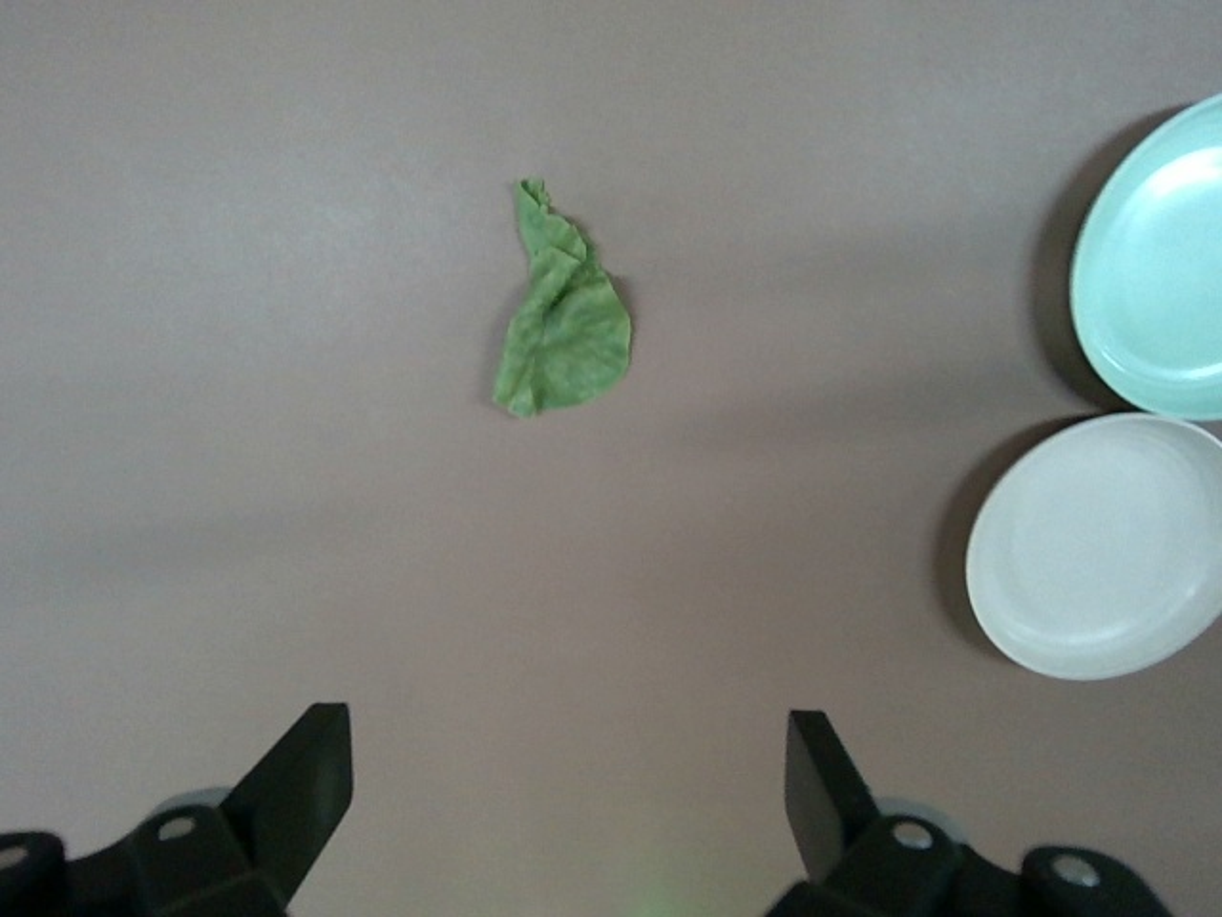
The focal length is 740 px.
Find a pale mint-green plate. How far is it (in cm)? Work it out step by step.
Location: (1148, 258)
Endpoints: (1146, 138), (1146, 409)
Size in pixels = 409 - 138 = 271 px
Physical size: about 16.6 cm
Distance = focal length * physical size / size in pixels = 740 * 16.6 / 271 = 45.3 cm
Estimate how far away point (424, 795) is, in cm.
59.2
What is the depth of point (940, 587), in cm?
54.1
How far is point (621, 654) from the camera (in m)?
0.556
